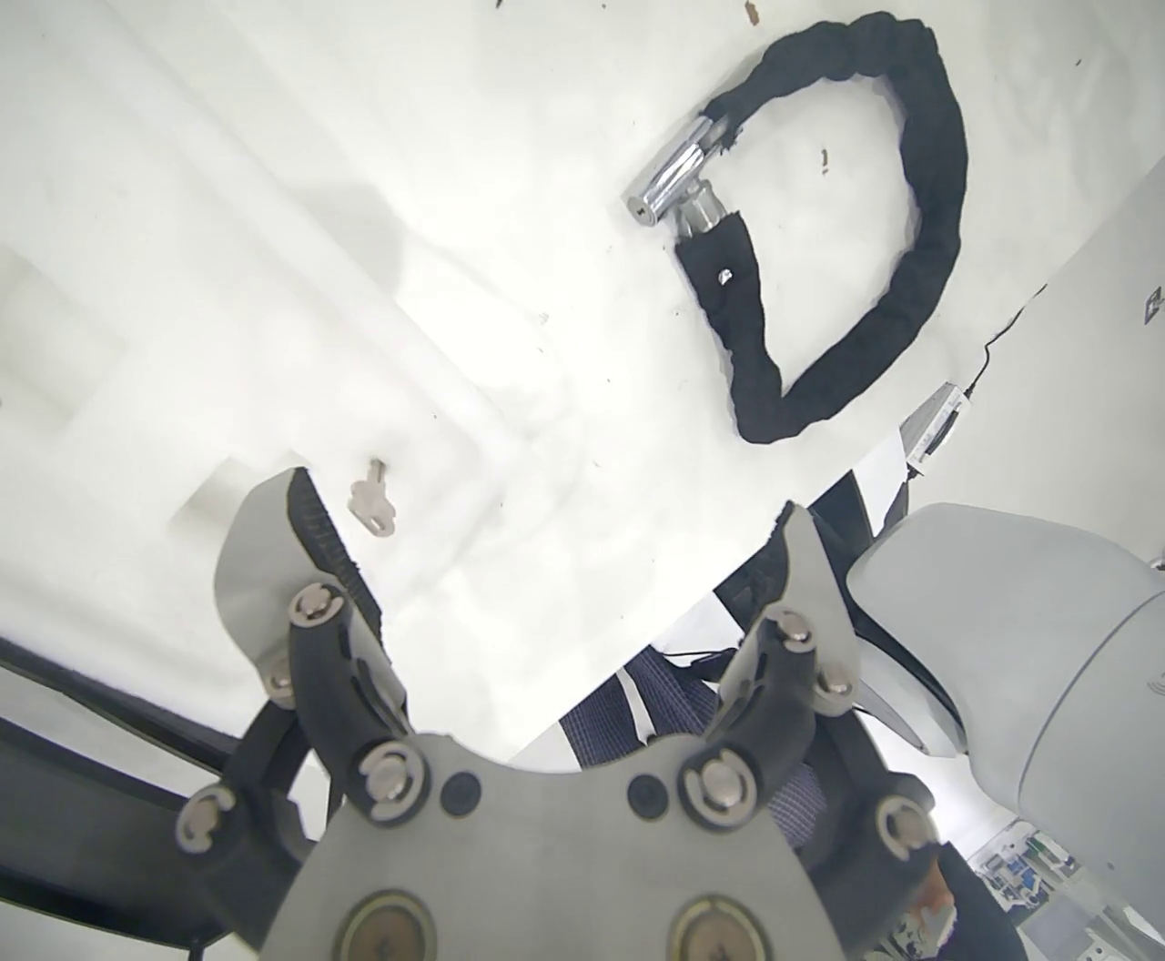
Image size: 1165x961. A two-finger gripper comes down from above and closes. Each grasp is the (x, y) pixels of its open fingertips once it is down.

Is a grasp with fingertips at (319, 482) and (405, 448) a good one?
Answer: No

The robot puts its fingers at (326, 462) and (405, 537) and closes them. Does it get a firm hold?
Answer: Yes

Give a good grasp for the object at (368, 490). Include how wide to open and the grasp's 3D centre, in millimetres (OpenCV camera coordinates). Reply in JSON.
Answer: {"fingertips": [[331, 515], [414, 482]], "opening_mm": 36, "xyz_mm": [-75, 5, 177]}

